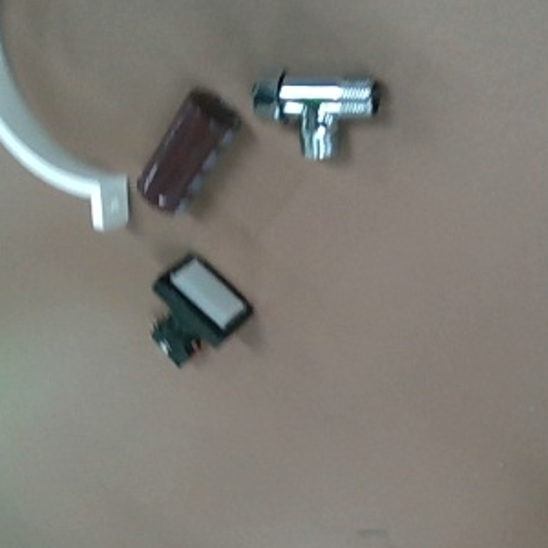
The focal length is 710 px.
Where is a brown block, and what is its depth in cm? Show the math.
Position in the image: (190, 152)
Edge pixels: (151, 205), (220, 100)
Apparent size = sqrt((220 - 151)^2 + (205 - 100)^2) = 126 px
Physical size: about 6.5 cm
Depth = focal length * physical size / apparent size = 710 * 6.5 / 126 = 36.6 cm
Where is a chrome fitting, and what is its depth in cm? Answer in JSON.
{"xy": [316, 101], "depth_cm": 32.4}
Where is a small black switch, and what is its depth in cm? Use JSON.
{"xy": [200, 305], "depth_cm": 38.6}
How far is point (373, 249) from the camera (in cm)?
36.7
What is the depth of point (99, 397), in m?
0.481
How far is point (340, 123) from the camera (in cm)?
34.5
